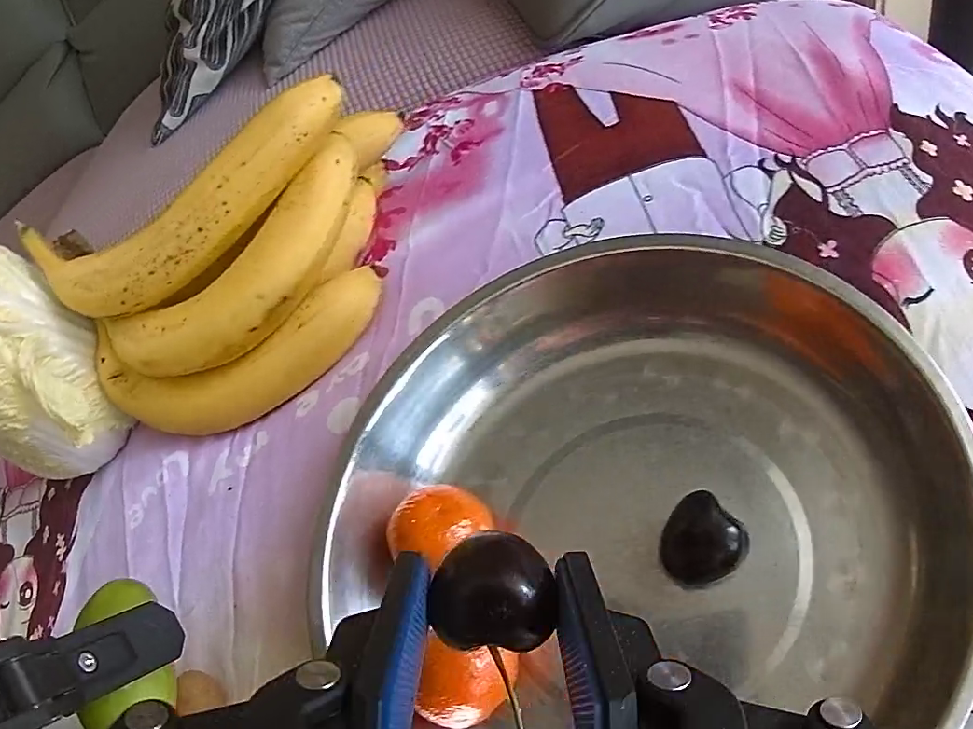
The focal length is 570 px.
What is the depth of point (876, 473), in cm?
17.1
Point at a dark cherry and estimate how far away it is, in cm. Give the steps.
Position in the image: (493, 595)
Opposite edges: (492, 532), (492, 645)
Size in pixels = 645 - 532 = 113 px
True size ≈ 2.4 cm
Distance = focal length * true size / size in pixels = 570 * 2.4 / 113 = 12.1 cm
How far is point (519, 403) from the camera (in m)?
0.23
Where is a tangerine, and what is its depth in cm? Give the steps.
Position in the image: (436, 518)
Opposite edges: (392, 551), (473, 496)
Size in pixels = sqrt((473 - 392)^2 + (551 - 496)^2) = 98 px
True size ≈ 3.5 cm
Distance = focal length * true size / size in pixels = 570 * 3.5 / 98 = 20.4 cm
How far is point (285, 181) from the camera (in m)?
0.24
